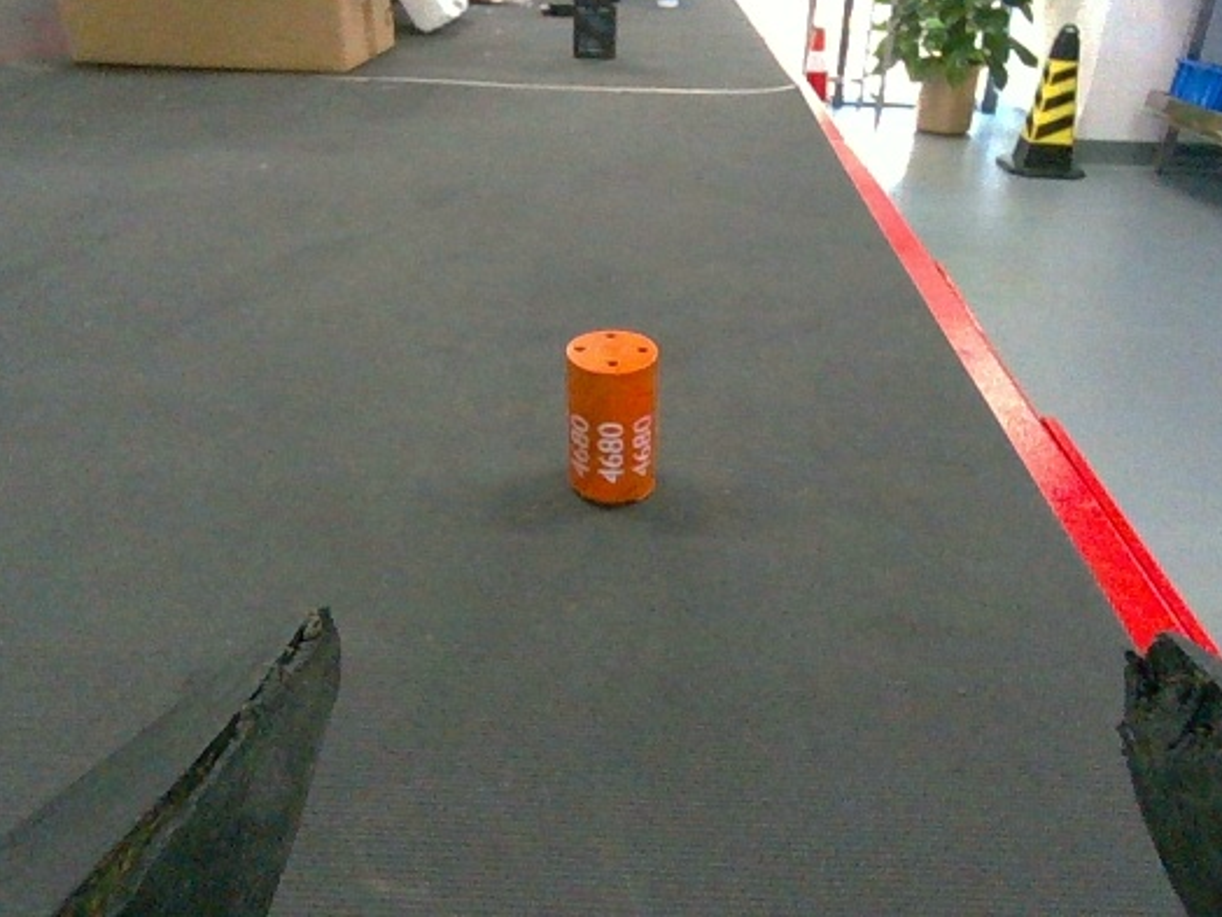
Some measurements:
- Set the gripper width for the orange cap: how wide is it? No need to be exact.
- 0.04m
- how long is the thing, the orange cap
No need to be exact.
- 0.09m
- Which is closer to where the photo was taken from, the red border strip or the orange cap?
- The orange cap
